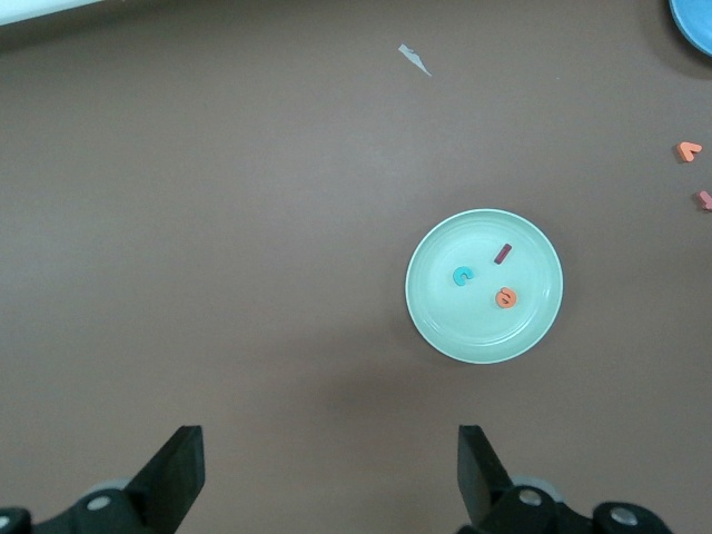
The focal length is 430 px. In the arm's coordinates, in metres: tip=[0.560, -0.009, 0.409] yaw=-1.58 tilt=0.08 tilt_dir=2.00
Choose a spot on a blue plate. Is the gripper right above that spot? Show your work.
Blue plate: pixel (456, 280)
Spot straight below the gripper: (375, 280)
Gap right in the picture ≈ 0.106 m
Gap up in the picture ≈ -0.001 m
Picture right, in the arm's axes = (cos(yaw), sin(yaw)) = (cos(-1.58), sin(-1.58)) = (-0.009, -1.000)
Picture up, in the arm's axes = (-sin(yaw), cos(yaw)) = (1.000, -0.009)
Move = gap right × picture right + gap up × picture up = 0.106 × (-0.009, -1.000) + (-0.001) × (1.000, -0.009) = (-0.002, -0.106) m
New position = tip + move = (0.560, -0.009) + (-0.002, -0.106) = (0.558, -0.115) m
Length of the move = √((-0.002)² + (-0.106)²) = 0.106 m
Lined up (within 0.02 m)? 0.106 ≥ 0.02, so no
